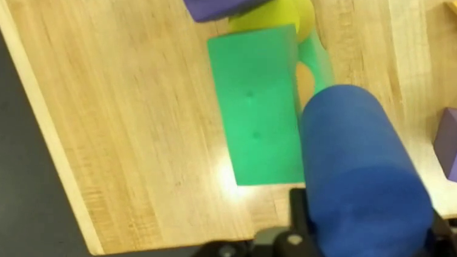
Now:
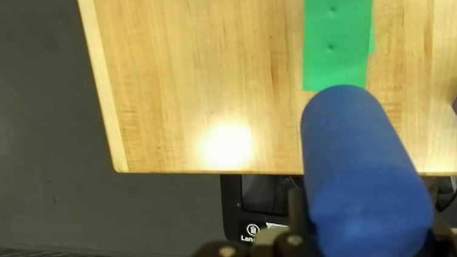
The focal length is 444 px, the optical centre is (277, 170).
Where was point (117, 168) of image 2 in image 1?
[92, 251]
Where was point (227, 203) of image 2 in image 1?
hidden
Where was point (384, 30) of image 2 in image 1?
[344, 76]
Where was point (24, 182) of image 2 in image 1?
[36, 246]
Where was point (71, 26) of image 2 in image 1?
hidden
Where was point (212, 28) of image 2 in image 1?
[164, 97]
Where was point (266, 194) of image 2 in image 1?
hidden
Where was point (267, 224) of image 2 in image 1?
out of view
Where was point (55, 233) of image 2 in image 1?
out of view
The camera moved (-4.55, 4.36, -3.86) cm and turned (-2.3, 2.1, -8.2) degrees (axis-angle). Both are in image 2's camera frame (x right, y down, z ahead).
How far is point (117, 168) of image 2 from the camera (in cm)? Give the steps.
In image 1: (92, 251)
Lens distortion: small
Corrected for the turn = (92, 251) rotated by (2.3, -2.1, 8.2) degrees = (65, 205)
Shift in x = 65 - 117 = -52 px
Pixels from centre = 65 - 277 = -212 px
Depth = (focal length · move right - pixels from centre · move ahead) / shift = (444 · (-4.55) - (-212) · (-3.86)) / (-52) = (-2020.2 - 818.32) / (-52) = -2838.52 / (-52) = 54.6 cm
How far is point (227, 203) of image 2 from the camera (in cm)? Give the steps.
In image 1: hidden, so can't triangulate
Depth ≈ 111.0 cm
